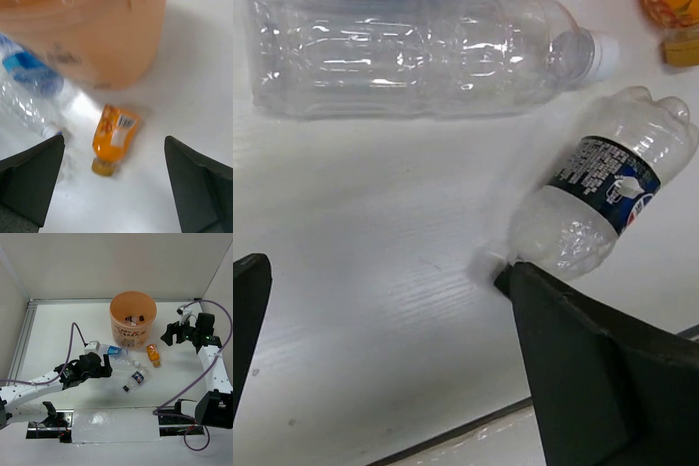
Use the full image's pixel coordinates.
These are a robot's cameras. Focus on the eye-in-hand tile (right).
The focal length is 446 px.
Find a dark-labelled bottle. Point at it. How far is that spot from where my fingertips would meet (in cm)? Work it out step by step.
Where the fingertips would meet: at (388, 268), depth ~ 14.9 cm
Dark-labelled bottle: at (604, 186), depth ~ 25.8 cm
Forward = object depth - fingertip depth = 25.8 - 14.9 = 10.9 cm
Right of the fingertips ~ 12.2 cm
Down from the fingertips ~ -3.6 cm
Straight-line distance = sqrt(forward**2 + right**2 + down**2) = sqrt(10.9**2 + 12.2**2 + (-3.6)**2) = 16.8 cm
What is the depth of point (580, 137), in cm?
30.9
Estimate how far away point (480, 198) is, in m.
0.29
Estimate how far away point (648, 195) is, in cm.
26.5
